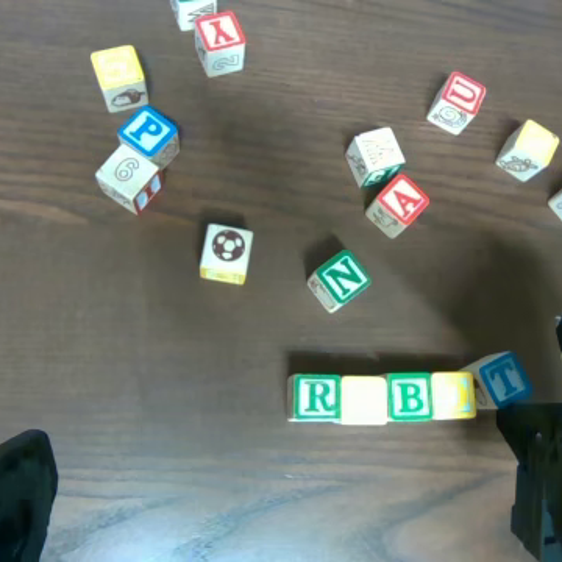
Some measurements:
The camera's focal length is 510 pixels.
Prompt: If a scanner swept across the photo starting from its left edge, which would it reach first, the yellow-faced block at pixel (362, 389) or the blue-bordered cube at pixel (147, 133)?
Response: the blue-bordered cube

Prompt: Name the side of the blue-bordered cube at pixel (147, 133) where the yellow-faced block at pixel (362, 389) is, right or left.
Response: right

